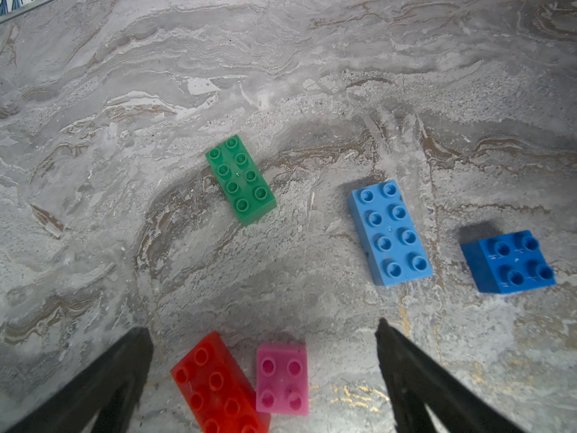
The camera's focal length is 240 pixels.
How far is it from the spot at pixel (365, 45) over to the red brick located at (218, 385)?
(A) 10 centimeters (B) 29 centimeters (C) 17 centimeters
B
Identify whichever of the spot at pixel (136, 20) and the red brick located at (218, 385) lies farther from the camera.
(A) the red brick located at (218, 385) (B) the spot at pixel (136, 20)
B
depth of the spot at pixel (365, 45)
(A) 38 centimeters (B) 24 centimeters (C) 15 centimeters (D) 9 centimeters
B
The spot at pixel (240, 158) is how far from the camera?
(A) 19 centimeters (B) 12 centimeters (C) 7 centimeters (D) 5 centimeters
A
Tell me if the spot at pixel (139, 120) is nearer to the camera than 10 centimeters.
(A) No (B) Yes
A
